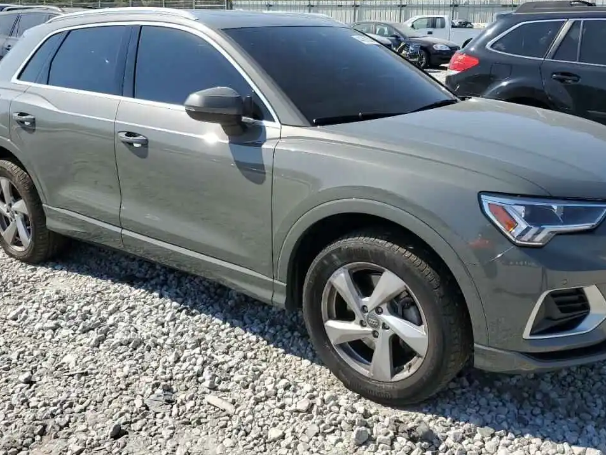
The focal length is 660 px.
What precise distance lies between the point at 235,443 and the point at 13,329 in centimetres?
176

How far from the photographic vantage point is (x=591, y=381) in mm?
3185

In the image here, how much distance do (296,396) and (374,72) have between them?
185cm

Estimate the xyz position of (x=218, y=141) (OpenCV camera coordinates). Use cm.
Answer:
(-43, -43, 331)

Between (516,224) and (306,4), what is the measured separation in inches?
1513

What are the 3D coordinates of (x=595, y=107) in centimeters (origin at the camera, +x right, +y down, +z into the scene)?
(284, -116, 628)

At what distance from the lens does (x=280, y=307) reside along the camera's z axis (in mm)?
3314

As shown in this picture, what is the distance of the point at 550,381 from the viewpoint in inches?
126

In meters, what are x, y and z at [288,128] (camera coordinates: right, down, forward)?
(-0.07, -0.48, 3.14)

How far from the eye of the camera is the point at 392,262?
276 cm

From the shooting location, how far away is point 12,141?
4.47 m

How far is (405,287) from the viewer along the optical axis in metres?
2.79

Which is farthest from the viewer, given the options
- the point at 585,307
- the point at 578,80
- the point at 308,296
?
the point at 578,80

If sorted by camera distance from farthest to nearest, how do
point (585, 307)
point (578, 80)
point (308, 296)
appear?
point (578, 80), point (308, 296), point (585, 307)

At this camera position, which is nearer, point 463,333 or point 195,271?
point 463,333

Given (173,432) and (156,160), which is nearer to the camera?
(173,432)

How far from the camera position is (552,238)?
8.22 feet

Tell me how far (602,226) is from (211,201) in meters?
1.84

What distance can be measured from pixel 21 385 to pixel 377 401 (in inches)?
68.1

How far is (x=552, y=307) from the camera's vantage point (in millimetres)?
2559

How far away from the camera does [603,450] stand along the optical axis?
2.72 meters

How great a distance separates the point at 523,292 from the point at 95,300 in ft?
9.01
